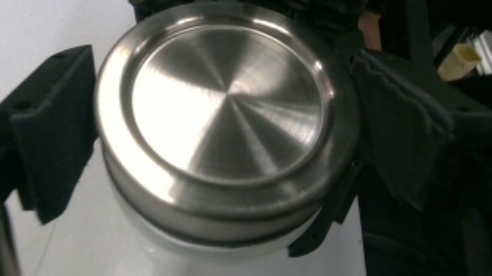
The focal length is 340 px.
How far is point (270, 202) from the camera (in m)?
0.08
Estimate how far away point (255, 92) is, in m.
0.09
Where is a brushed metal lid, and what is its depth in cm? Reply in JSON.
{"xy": [225, 100], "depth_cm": 9.6}
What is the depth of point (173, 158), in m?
0.09
